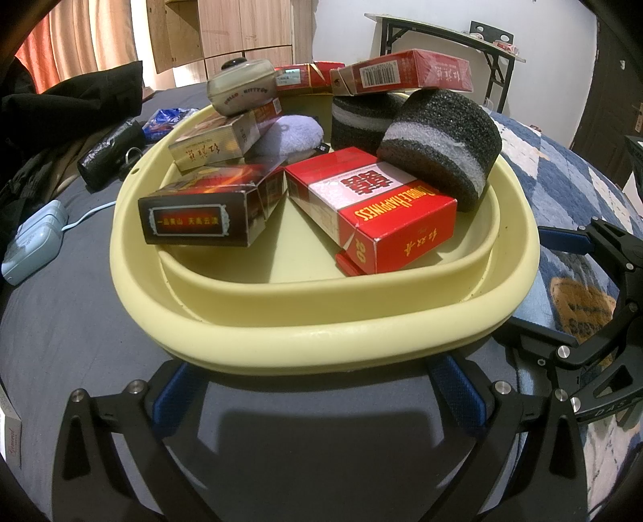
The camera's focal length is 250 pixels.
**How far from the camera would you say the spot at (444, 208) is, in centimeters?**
That's 10.2 cm.

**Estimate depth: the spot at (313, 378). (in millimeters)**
Depth: 99 mm.

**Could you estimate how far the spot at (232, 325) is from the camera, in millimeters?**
Close to 96 mm.

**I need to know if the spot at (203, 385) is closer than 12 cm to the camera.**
Yes

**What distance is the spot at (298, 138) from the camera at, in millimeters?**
Somewhere near 156 mm.

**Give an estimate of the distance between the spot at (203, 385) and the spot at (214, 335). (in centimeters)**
roughly 4.2 cm

